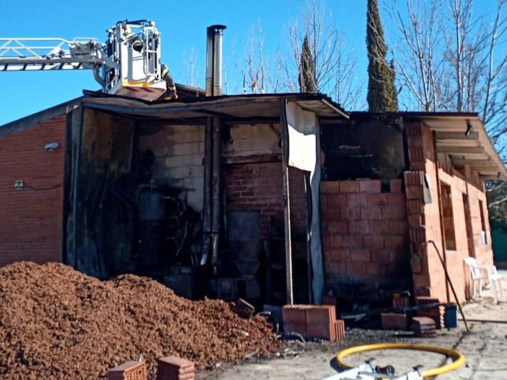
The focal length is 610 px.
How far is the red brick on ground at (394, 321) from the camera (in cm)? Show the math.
Edges: (380, 321), (408, 321)
Physical size ≈ 40.3 cm
Apparent size = 408 − 380 = 28 px
Depth = focal length × physical size / apparent size = 610 × 40.3 / 28 = 878.0 cm
